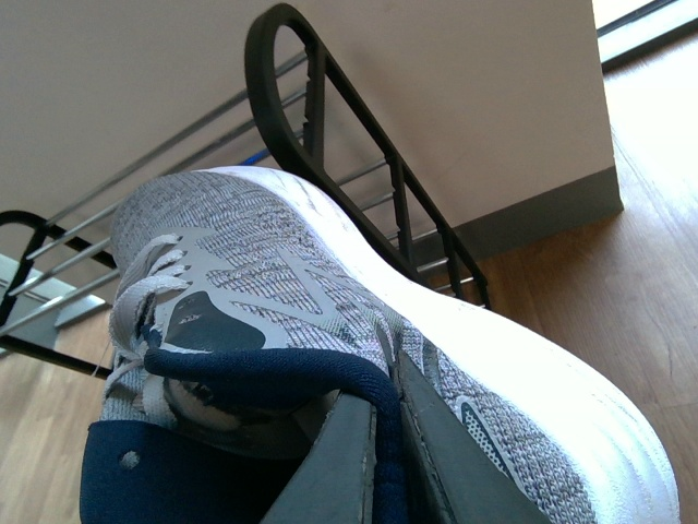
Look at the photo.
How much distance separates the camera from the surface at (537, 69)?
From the viewpoint of this photo, the surface at (537, 69) is 49.4 cm away.

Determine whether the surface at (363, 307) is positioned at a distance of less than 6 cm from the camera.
nope

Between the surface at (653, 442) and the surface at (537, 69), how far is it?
Between the surface at (537, 69) and the surface at (653, 442), the distance is 47.6 cm.

